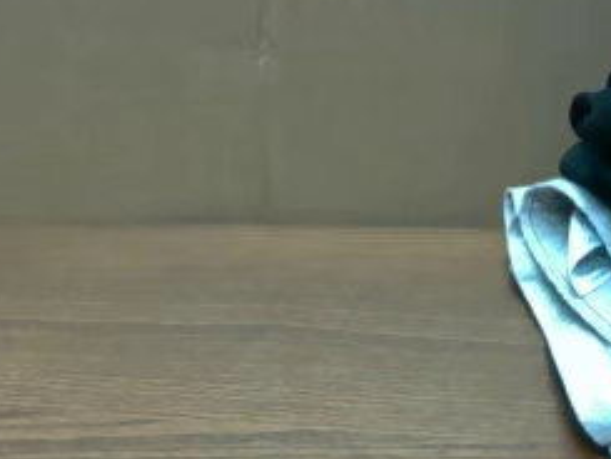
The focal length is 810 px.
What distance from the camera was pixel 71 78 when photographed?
2.004 feet

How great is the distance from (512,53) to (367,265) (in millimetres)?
180

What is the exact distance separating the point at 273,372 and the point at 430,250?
0.187 m

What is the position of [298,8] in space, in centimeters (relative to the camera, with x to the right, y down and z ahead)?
(-0.6, -15.5, 57.5)

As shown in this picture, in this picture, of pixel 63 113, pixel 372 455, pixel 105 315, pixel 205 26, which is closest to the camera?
pixel 372 455

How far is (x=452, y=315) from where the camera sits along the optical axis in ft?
1.670

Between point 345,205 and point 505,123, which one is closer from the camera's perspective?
point 505,123

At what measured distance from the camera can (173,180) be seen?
644 mm

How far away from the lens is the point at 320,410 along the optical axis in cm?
42.3

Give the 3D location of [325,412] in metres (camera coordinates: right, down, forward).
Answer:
(0.010, 0.096, 0.422)

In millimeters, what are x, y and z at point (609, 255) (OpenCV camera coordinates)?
(168, 15, 454)

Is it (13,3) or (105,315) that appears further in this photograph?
(13,3)

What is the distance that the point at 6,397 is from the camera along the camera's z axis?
44.1 cm

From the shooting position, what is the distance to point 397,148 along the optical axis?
61.6 cm

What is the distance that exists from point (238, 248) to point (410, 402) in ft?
0.733

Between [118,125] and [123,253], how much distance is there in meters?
0.100

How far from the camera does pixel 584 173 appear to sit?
0.464 meters

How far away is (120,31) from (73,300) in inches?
7.91

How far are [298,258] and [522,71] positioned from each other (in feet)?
0.680

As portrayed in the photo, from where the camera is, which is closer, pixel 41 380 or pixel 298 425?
pixel 298 425

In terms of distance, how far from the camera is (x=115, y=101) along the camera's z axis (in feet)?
2.023

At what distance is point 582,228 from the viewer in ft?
1.535

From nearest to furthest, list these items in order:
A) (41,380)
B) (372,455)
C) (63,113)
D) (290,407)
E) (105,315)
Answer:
1. (372,455)
2. (290,407)
3. (41,380)
4. (105,315)
5. (63,113)
